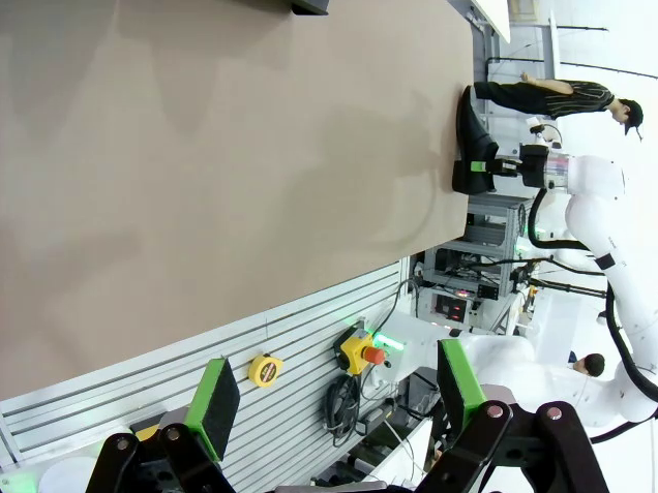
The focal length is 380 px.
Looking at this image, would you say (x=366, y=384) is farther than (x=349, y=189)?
Yes

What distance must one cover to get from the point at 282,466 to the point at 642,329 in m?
0.830

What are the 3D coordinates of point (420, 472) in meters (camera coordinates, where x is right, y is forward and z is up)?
(0.336, 1.179, -0.829)

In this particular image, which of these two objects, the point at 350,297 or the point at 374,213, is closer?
the point at 374,213

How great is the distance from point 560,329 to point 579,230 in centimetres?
215.2

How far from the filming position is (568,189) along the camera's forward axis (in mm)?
670

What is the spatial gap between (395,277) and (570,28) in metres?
3.677

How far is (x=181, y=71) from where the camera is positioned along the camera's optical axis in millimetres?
316

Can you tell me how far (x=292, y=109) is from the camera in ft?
1.438

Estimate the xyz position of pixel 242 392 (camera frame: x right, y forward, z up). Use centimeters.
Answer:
(-15.8, 63.9, -26.5)

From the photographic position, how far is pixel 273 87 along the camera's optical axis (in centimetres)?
40.9

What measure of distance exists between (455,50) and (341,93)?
1.574 feet

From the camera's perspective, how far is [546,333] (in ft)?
7.772

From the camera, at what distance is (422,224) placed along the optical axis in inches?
30.58

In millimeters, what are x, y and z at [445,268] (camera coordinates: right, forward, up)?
(953, 2981, -176)

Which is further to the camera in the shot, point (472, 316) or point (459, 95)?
point (472, 316)

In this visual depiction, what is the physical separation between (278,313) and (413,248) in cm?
29.9

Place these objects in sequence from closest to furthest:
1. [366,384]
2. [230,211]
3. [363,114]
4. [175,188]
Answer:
[175,188], [230,211], [363,114], [366,384]

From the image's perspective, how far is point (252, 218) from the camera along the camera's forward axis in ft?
1.388

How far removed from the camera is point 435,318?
9.906ft

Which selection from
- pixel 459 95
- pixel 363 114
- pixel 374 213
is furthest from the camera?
pixel 459 95

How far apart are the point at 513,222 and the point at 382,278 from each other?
1795 millimetres

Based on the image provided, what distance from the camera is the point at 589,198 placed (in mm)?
624
